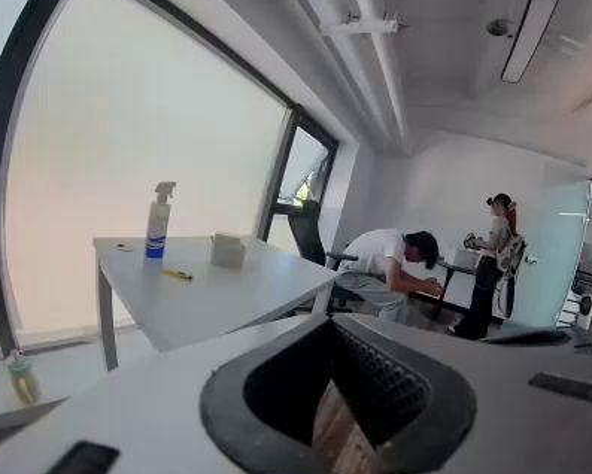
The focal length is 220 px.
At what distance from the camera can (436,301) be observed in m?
2.363

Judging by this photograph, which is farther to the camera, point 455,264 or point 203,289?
point 455,264

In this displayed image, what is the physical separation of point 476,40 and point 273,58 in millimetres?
2247

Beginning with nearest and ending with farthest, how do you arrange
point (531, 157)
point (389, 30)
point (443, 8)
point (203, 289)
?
point (203, 289) < point (389, 30) < point (443, 8) < point (531, 157)

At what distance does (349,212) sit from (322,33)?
198.9 centimetres

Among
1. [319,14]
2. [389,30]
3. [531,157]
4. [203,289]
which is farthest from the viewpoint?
[531,157]

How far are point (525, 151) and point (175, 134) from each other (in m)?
3.896

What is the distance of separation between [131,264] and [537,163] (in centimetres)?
405.7

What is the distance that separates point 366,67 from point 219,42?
0.909 m

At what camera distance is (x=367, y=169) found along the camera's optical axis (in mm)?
2768

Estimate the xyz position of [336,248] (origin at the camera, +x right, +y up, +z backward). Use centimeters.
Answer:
(46.7, -13.7, -261.1)

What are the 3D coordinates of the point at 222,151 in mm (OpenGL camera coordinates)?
(-475, 532, -1350)

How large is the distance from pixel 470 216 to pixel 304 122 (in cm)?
245.6

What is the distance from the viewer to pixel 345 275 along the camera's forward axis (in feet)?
5.463

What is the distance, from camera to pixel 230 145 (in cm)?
138.1

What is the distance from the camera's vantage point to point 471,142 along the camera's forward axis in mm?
2328

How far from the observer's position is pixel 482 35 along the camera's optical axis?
121.2 cm

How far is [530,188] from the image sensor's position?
1.997m

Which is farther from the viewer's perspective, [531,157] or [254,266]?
[531,157]

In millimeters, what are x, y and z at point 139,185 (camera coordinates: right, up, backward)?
(-781, 231, -1006)

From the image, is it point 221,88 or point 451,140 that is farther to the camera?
point 451,140

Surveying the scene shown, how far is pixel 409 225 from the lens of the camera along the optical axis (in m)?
2.841

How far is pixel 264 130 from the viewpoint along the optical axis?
5.143ft
